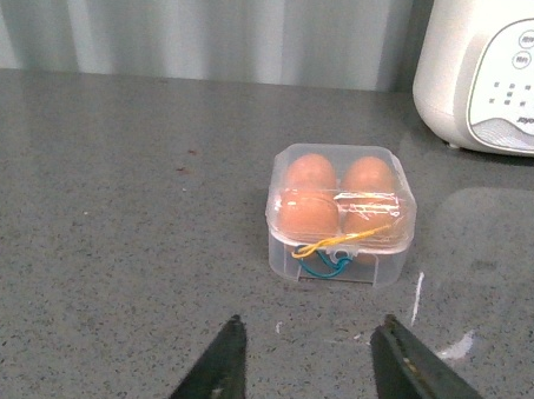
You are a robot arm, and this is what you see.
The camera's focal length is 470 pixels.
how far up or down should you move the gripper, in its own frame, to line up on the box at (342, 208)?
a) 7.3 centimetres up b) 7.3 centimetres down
b
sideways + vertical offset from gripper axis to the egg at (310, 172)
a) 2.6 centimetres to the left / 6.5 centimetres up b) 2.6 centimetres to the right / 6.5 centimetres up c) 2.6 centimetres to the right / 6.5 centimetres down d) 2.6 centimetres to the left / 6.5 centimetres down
c
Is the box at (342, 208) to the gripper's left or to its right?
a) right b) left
a
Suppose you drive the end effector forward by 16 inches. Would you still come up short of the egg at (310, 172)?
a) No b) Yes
a
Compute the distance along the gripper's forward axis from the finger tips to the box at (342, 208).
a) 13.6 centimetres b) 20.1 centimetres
b
